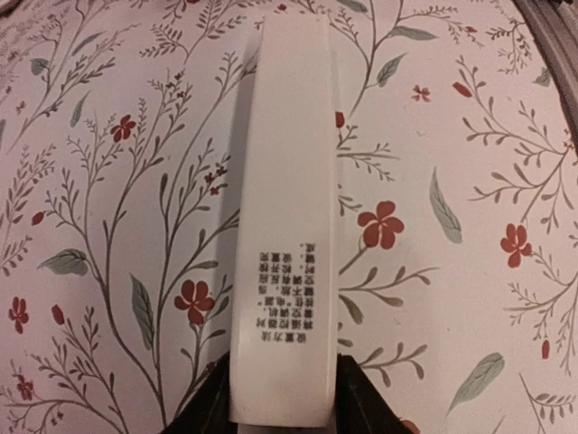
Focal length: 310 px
Up or down, going by the wrist camera, to point the end effector at the floral cloth at (x=125, y=95)? Tell me briefly.

Direction: up.

Which side of the fingers is the floral cloth at (x=125, y=95) on, and how far over? Answer in a sentence.

That's 8.3cm left.

depth from camera for the floral cloth at (x=125, y=95)
Tell me briefly.

Roughly 13.6cm from the viewpoint.

